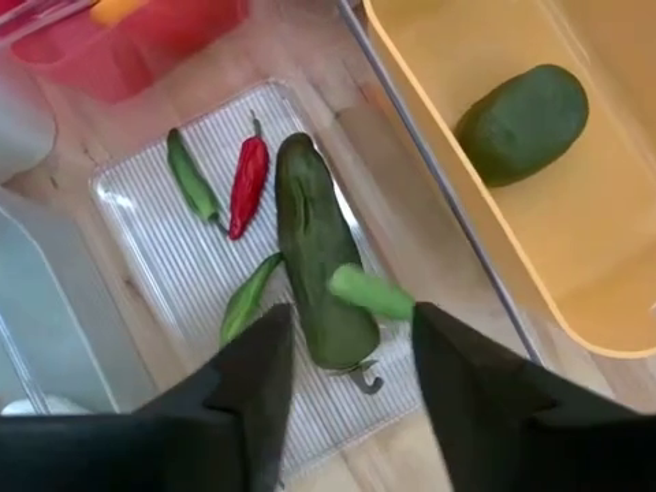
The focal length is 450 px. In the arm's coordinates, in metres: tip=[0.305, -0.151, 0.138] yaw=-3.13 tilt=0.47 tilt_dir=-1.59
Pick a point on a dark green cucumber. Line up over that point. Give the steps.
Dark green cucumber: at (313, 253)
Spot straight below the gripper: (330, 311)
Gap right in the image ~ -0.009 m
Gap up in the image ~ 0.027 m
Image right, in the arm's axes = (cos(yaw), sin(yaw)) = (cos(-3.13), sin(-3.13)) = (-1.000, -0.012)
Image up, in the arm's axes = (-sin(yaw), cos(yaw)) = (0.012, -1.000)
Move = gap right * image right + gap up * image up = -0.009 * (-1.000, -0.012) + 0.027 * (0.012, -1.000) = (0.009, -0.027) m
New position = tip + move = (0.305, -0.151) + (0.009, -0.027) = (0.314, -0.178) m
Length of the move = sqrt(0.009**2 + (-0.027)**2) = 0.028 m
Lined up before moving (within 0.02 m)? 0.028 >= 0.02, so no
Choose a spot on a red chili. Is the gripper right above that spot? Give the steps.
Red chili: at (248, 181)
Spot straight below the gripper: (330, 311)
Gap right in the image ~ -0.044 m
Gap up in the image ~ 0.069 m
Image right, in the arm's axes = (cos(yaw), sin(yaw)) = (cos(-3.13), sin(-3.13)) = (-1.000, -0.012)
Image up, in the arm's axes = (-sin(yaw), cos(yaw)) = (0.012, -1.000)
Move = gap right * image right + gap up * image up = -0.044 * (-1.000, -0.012) + 0.069 * (0.012, -1.000) = (0.045, -0.068) m
New position = tip + move = (0.305, -0.151) + (0.045, -0.068) = (0.350, -0.219) m
Length of the move = sqrt(0.045**2 + (-0.068)**2) = 0.082 m
Lined up (within 0.02 m)? 0.082 >= 0.02, so no
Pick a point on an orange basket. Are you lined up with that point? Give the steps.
Orange basket: at (634, 260)
Spot straight below the gripper: (330, 311)
Gap right in the image ~ 0.166 m
Gap up in the image ~ 0.027 m
Image right, in the arm's axes = (cos(yaw), sin(yaw)) = (cos(-3.13), sin(-3.13)) = (-1.000, -0.012)
Image up, in the arm's axes = (-sin(yaw), cos(yaw)) = (0.012, -1.000)
Move = gap right * image right + gap up * image up = 0.166 * (-1.000, -0.012) + 0.027 * (0.012, -1.000) = (-0.166, -0.029) m
New position = tip + move = (0.305, -0.151) + (-0.166, -0.029) = (0.139, -0.180) m
Length of the move = sqrt((-0.166)**2 + (-0.029)**2) = 0.169 m
Lined up (within 0.02 m)? 0.169 >= 0.02, so no
